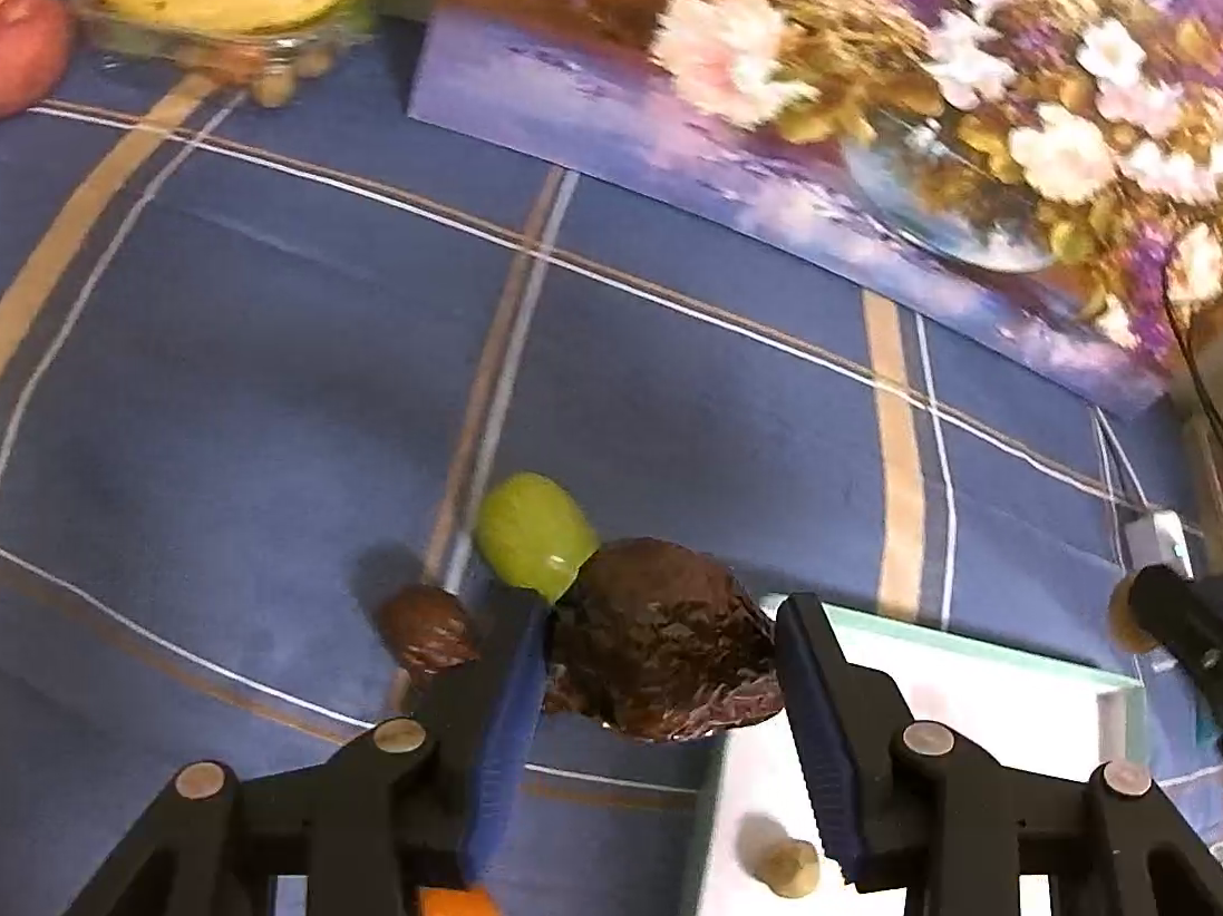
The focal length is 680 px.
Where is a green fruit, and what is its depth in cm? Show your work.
Position in the image: (534, 535)
Edge pixels: (496, 572), (570, 498)
Span in pixels = sqrt((570 - 496)^2 + (572 - 498)^2) = 105 px
Actual span ≈ 3.7 cm
Distance from the camera = focal length * actual span / span in pixels = 680 * 3.7 / 105 = 24.0 cm
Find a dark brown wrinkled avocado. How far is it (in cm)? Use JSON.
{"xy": [665, 651], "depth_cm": 10.3}
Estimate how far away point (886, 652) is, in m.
0.286
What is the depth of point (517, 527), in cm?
22.7
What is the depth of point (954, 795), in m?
0.061
